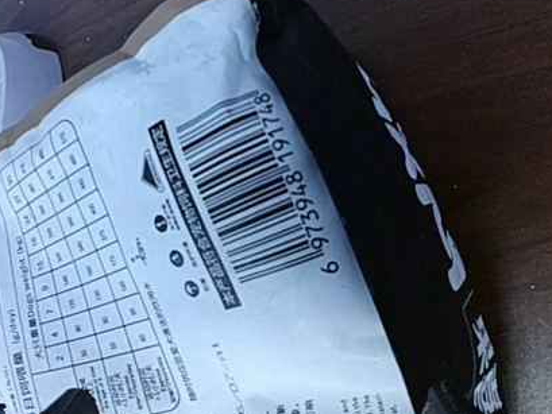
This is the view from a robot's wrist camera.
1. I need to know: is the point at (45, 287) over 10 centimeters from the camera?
Yes.
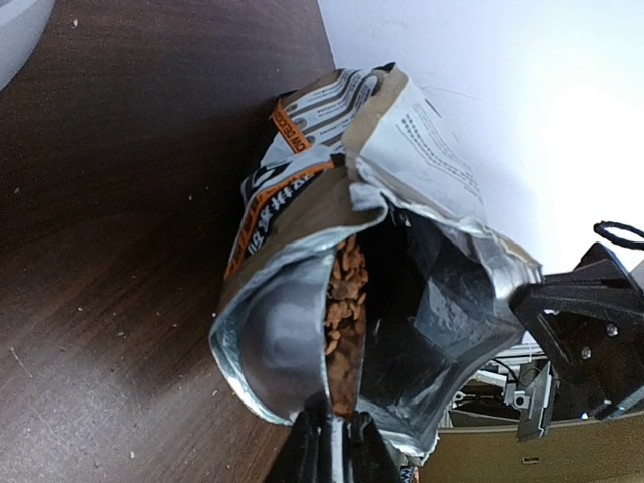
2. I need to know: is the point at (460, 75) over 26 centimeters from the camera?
Yes.
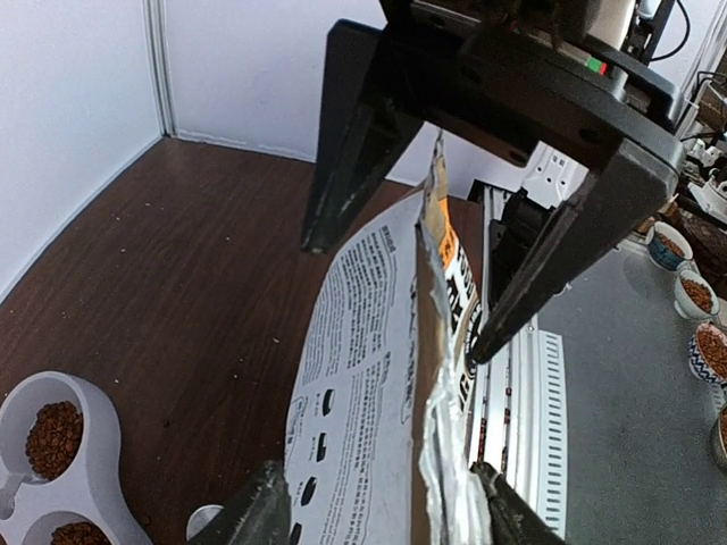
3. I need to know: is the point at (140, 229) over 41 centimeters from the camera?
Yes.
